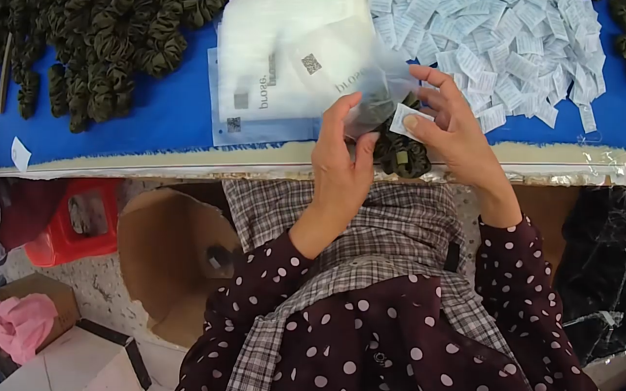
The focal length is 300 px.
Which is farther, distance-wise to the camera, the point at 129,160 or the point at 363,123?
the point at 129,160

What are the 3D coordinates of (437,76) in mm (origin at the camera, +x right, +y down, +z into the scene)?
(139, -134, 296)

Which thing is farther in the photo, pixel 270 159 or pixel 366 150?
pixel 270 159

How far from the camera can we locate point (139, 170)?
0.424 metres

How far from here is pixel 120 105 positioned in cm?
36.6

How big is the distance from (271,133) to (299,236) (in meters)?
0.142

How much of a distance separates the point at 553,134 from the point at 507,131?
0.305 ft

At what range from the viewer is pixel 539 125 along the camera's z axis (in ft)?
1.139

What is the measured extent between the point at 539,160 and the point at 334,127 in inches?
12.59

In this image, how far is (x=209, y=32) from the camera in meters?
0.377

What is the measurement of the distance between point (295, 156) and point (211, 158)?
0.403 feet

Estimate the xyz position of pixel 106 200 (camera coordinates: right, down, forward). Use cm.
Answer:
(-90.0, 4.0, 106.9)

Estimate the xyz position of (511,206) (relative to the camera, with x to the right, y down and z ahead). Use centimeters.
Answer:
(22.6, 1.7, 28.8)

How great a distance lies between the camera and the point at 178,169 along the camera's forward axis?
416 mm

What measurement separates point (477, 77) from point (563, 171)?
22.1cm

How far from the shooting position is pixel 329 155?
307mm

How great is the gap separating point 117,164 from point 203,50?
0.235 m

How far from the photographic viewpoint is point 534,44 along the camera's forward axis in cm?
28.1

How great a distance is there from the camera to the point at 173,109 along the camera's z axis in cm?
39.9

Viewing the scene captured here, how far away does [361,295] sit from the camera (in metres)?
0.267

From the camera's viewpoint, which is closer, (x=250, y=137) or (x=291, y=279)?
(x=291, y=279)
